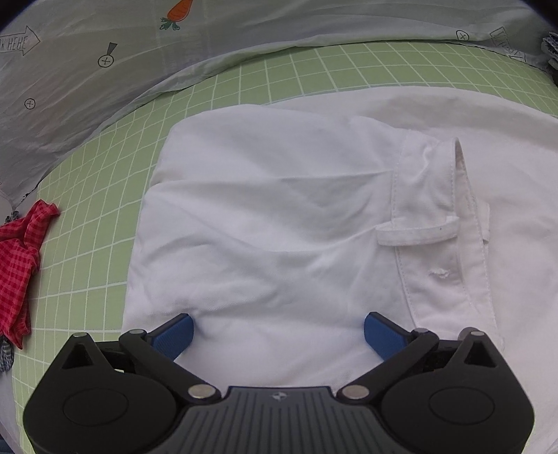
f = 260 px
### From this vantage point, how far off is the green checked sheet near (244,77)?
295 mm

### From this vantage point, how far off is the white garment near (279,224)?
142 mm

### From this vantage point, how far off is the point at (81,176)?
324 mm

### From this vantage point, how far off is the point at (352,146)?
131 mm

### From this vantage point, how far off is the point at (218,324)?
142 mm

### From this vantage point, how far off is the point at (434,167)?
108 mm

